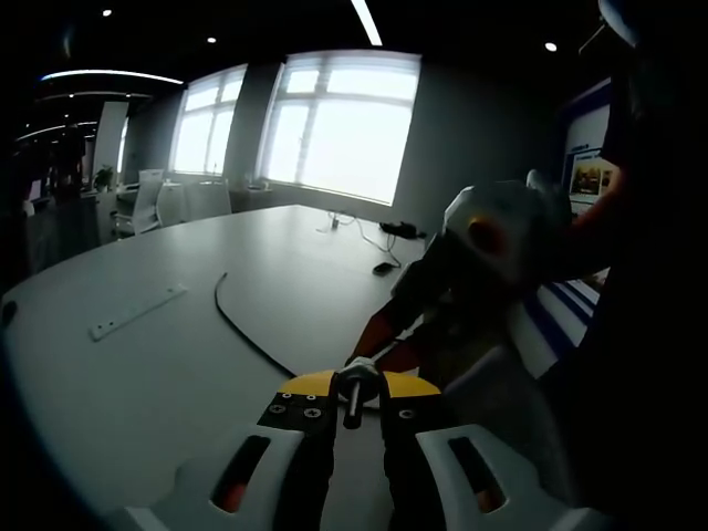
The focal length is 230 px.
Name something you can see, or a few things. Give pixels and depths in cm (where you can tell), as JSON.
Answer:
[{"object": "cable", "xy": [240, 332]}, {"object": "gland", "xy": [354, 383], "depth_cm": 11.1}]

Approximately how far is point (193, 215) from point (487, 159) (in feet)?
8.37

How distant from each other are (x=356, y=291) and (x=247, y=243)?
512mm

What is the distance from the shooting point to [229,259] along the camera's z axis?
71.1 cm

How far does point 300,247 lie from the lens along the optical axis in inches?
38.18

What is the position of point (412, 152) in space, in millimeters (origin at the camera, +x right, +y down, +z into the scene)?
(520, -1118, 2029)

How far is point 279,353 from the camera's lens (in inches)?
15.47

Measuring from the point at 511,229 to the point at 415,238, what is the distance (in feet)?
5.37

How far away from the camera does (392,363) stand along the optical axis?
16.1cm

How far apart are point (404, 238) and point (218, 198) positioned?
1520 millimetres

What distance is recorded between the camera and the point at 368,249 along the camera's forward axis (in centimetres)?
115.8

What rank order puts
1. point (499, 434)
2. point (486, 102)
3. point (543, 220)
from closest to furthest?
point (543, 220), point (499, 434), point (486, 102)

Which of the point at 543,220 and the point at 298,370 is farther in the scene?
the point at 298,370

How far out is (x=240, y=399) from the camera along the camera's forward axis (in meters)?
0.28

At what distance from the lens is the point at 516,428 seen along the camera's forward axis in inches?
7.08

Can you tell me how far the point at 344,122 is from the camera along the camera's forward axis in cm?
225.5

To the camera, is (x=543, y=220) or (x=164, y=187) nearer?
(x=543, y=220)

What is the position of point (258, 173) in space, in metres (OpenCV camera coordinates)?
(-1.338, -1.264, 2.748)
